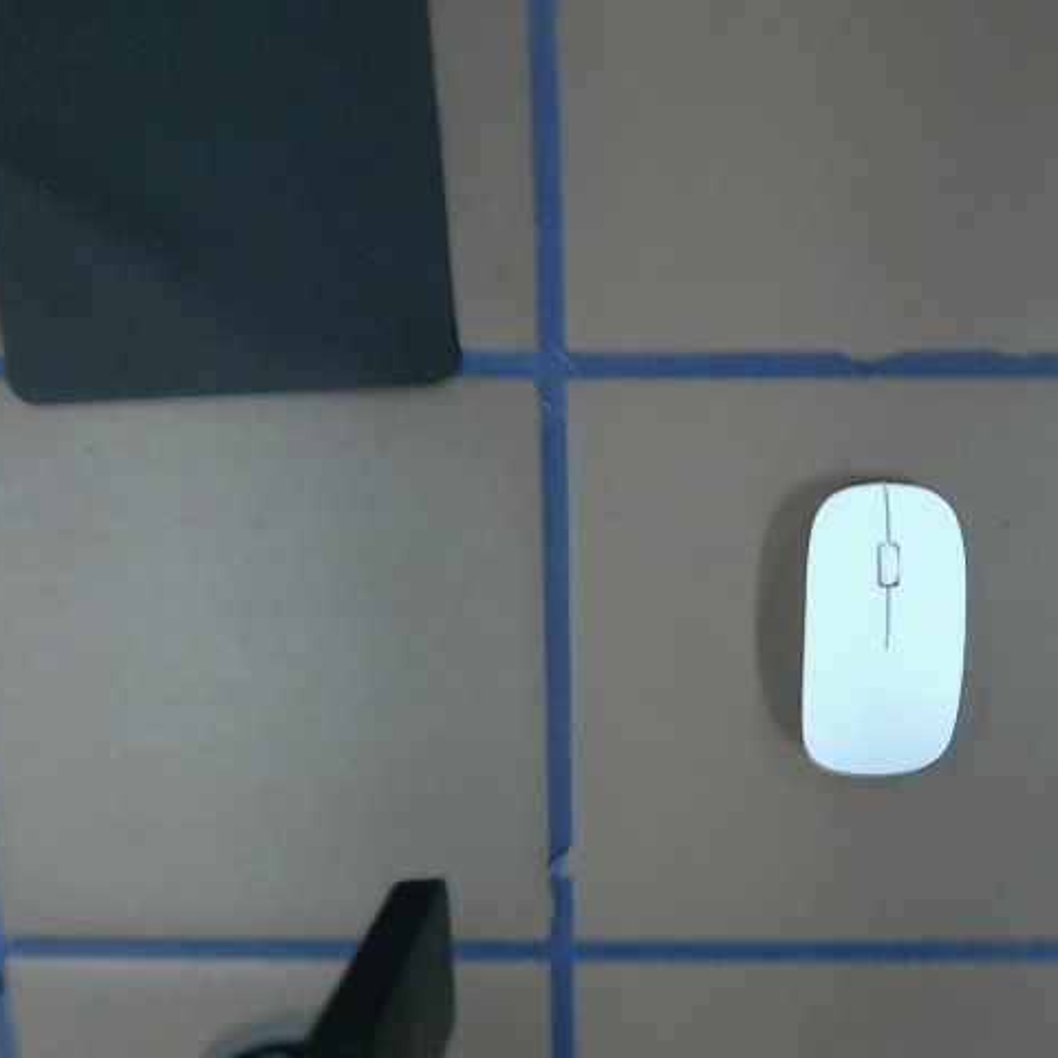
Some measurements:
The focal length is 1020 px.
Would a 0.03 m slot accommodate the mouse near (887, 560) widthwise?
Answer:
No
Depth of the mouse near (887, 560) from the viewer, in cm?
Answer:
35.7 cm
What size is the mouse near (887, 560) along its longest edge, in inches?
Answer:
4.3 in
